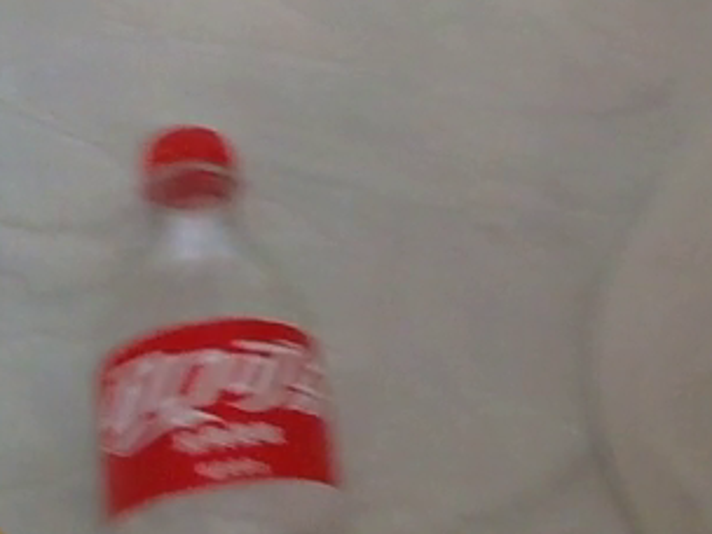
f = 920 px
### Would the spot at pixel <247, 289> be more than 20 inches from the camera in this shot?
nope

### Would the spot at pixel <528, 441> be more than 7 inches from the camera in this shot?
yep

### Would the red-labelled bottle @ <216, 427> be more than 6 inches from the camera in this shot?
yep

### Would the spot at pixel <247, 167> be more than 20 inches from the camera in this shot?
nope

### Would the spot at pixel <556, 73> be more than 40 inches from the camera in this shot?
nope

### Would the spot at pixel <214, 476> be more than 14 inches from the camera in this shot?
nope

